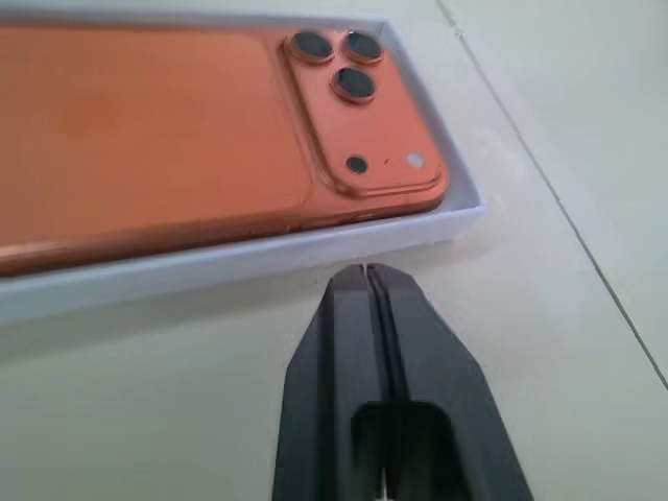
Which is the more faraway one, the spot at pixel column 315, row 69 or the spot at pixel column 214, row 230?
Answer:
The spot at pixel column 315, row 69
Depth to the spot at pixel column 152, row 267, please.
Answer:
10.8 centimeters
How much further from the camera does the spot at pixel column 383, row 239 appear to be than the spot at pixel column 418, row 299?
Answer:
6.4 centimeters
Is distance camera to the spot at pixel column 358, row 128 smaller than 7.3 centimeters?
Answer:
No
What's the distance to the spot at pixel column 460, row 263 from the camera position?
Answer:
15.3 centimeters
